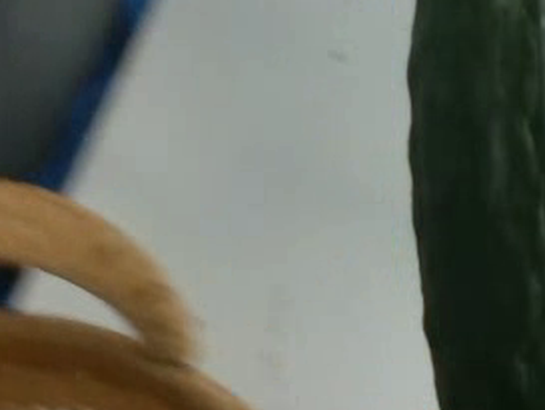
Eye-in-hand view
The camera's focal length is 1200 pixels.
- Tell me how far it is between the surface at (274, 377) and the cucumber at (544, 189). I need it in mm. Return JSON.
- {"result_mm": 363}
- is the camera less than 780mm away from the surface at (354, 87)
Return JSON.
- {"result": true}
- How far is the surface at (338, 243) from where the picture was taken in mm? Return JSON.
- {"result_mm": 514}
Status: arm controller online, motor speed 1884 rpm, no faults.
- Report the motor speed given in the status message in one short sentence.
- The motor speed is 1884 rpm.
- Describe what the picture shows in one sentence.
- A long dark green object that looks like a cucumber lies on a pale grey surface, with a curved tan object at the lower left and a blurry blue-edged dark object at the upper left.
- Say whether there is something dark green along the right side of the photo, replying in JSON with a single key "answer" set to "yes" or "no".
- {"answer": "yes"}
- From where the camera stands, is the surface at (274, 377) or the cucumber at (544, 189) closer? Return JSON.
- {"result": "cucumber at (544, 189)"}
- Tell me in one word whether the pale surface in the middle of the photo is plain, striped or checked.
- Plain
